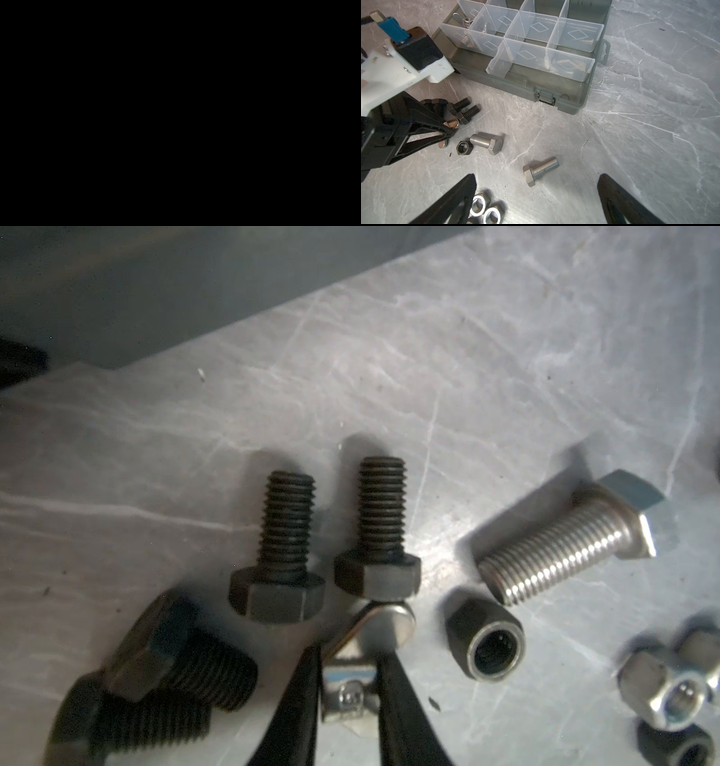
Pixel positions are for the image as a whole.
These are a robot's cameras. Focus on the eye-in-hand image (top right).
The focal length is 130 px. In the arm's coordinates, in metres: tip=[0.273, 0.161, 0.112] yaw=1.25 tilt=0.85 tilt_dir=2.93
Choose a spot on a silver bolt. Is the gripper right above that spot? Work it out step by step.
Silver bolt: at (541, 170)
Spot straight below the gripper: (542, 171)
Error right in the image ~ -0.002 m
Error up in the image ~ 0.000 m
Image right, in the arm's axes = (cos(yaw), sin(yaw)) = (cos(1.25), sin(1.25)) = (0.315, 0.949)
Image up, in the arm's axes = (-sin(yaw), cos(yaw)) = (-0.949, 0.315)
Move = error right * image right + error up * image up = -0.002 * (0.315, 0.949) + 0.000 * (-0.949, 0.315) = (-0.001, -0.002) m
Goal = tip + move = (0.273, 0.161) + (-0.001, -0.002) = (0.272, 0.159) m
Distance to move = sqrt((-0.001)**2 + (-0.002)**2) = 0.002 m
Lined up (within 0.02 m)? 0.002 < 0.02, so yes
